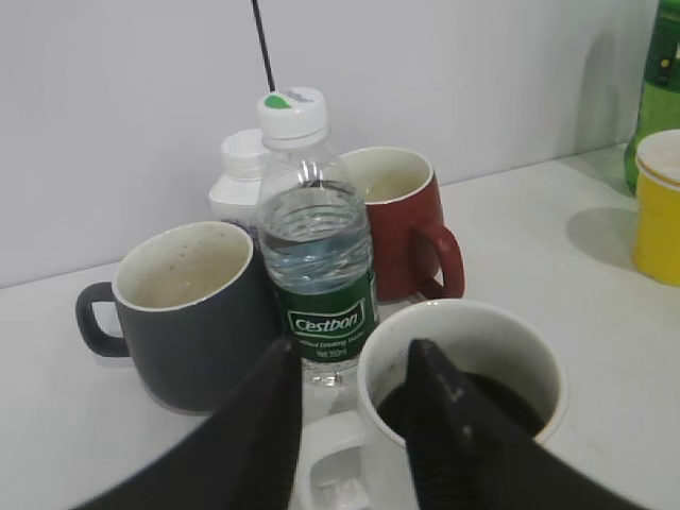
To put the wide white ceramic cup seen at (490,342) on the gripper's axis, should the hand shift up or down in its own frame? down
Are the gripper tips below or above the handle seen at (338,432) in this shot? above
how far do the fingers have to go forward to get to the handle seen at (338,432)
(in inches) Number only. 2.5
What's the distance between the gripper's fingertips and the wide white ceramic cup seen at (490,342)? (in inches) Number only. 5.5
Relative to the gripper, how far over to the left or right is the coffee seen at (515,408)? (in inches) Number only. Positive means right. 3.0
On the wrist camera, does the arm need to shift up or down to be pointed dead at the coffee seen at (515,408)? down
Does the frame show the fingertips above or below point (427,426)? above
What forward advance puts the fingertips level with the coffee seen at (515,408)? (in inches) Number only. 3.6
